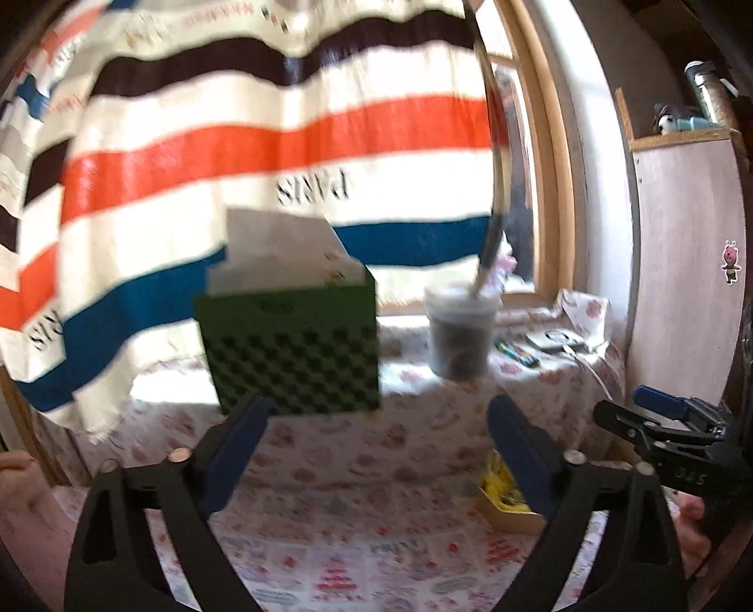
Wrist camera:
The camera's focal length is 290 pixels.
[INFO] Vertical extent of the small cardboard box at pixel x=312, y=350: 26.2 centimeters
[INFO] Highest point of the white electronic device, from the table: 16.7 centimeters
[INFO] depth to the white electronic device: 37.9 centimeters
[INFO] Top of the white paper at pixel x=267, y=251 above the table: 33.7 centimeters
